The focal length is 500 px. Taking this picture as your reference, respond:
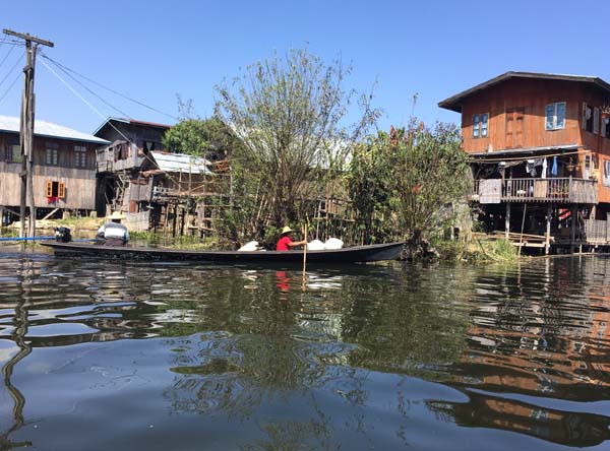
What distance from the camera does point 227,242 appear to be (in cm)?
1770

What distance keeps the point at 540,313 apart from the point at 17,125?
35154 millimetres

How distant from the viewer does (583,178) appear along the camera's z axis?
78.0 ft

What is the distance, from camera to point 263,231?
1686 centimetres

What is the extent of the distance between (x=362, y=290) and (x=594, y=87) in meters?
21.3

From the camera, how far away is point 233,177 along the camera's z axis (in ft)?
54.5

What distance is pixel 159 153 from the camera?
3016cm

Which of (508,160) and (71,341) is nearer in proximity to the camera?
(71,341)

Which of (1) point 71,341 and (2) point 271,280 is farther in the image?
(2) point 271,280

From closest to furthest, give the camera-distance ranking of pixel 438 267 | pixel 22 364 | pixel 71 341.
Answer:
pixel 22 364 → pixel 71 341 → pixel 438 267

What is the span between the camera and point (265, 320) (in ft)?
19.6

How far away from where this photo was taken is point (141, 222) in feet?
108

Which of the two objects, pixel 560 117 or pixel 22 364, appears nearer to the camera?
pixel 22 364

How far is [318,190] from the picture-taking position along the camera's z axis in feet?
52.7

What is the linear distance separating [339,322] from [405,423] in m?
2.93

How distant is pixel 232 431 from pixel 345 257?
1104 cm

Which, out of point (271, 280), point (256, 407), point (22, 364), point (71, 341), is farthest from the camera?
point (271, 280)

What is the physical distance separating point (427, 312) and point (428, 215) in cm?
1011

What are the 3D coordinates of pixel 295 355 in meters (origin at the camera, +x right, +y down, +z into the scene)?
(-0.09, 1.17, 4.48)

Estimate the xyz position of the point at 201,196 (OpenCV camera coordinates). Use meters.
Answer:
(-3.73, -1.05, 17.95)

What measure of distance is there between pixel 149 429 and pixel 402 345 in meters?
2.76

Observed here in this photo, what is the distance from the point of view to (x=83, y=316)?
6051 millimetres

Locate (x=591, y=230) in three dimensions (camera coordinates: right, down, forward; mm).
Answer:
(14905, 238, 25875)
